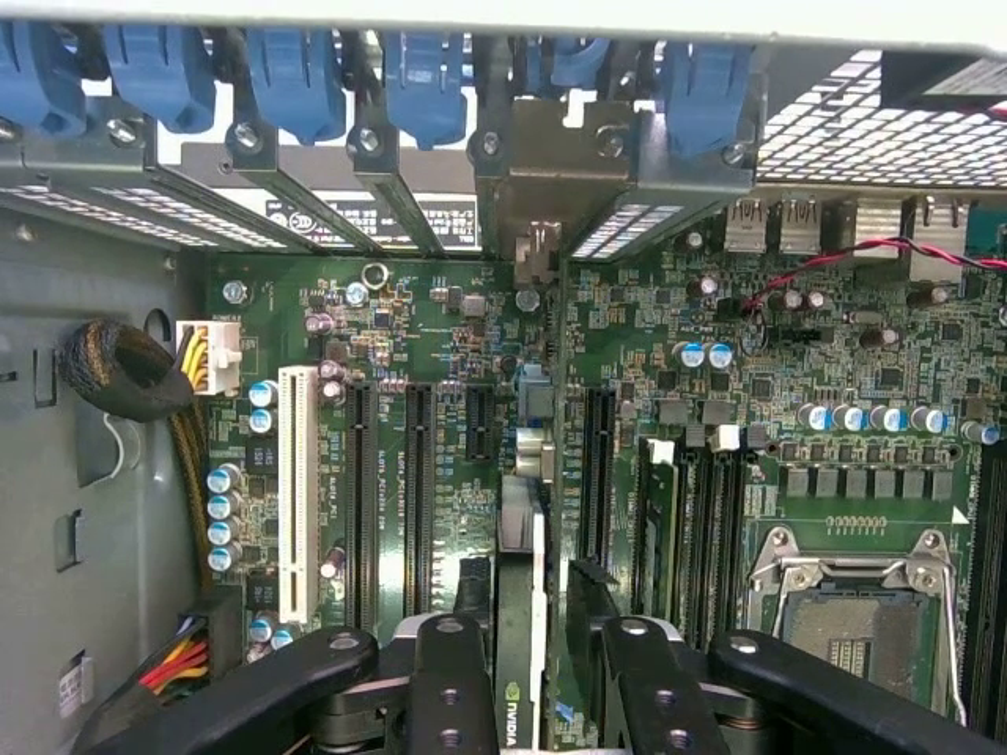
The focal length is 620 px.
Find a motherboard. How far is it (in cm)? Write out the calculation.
Position in the image: (760, 452)
Endpoints: (211, 512), (980, 464)
Apparent size = sqrt((980 - 211)^2 + (512 - 464)^2) = 770 px
True size: about 27.1 cm
Distance from the camera = focal length * true size / apparent size = 620 * 27.1 / 770 = 21.8 cm
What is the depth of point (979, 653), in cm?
22.4
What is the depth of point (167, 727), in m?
0.078
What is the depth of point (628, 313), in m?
0.215
